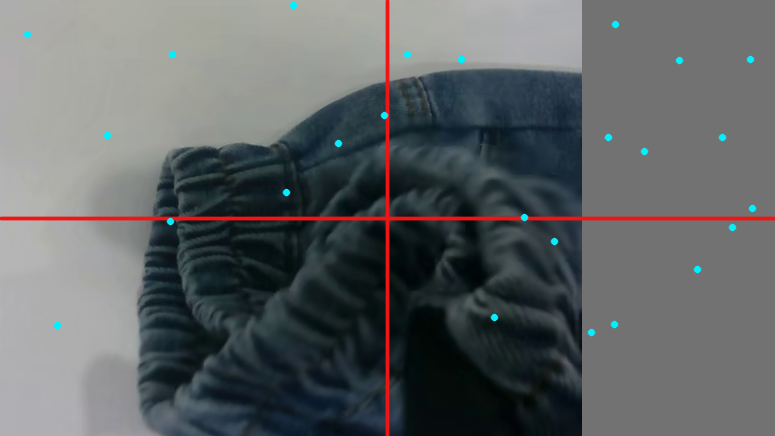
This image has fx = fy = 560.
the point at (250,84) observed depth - 213 mm
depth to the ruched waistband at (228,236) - 191 mm
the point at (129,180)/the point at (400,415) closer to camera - the point at (400,415)
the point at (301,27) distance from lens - 220 mm
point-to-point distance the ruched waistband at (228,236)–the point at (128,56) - 77 mm
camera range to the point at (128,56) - 204 mm
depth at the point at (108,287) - 194 mm
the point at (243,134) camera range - 210 mm
